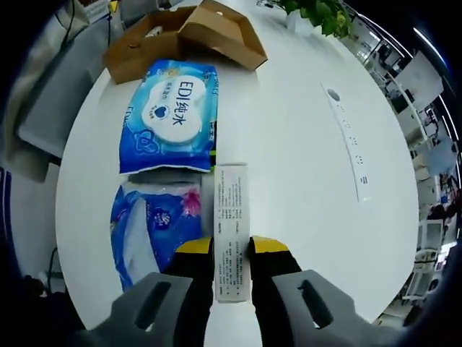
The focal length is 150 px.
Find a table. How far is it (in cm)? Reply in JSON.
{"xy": [303, 159], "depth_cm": 20.7}
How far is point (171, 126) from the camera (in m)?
0.150
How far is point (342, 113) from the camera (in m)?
0.260
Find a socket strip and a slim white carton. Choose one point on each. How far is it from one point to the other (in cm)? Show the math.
Socket strip: at (348, 137), depth ≈ 23.9 cm
Slim white carton: at (231, 217), depth ≈ 11.7 cm
Difference across the image ≈ 26.0 cm
Depth difference = 23.9 - 11.7 = 12.2 cm
Straight-line distance = √(difference across the image² + depth difference²) = √(26.0² + 12.2²) = 28.7 cm
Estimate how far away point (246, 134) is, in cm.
20.7
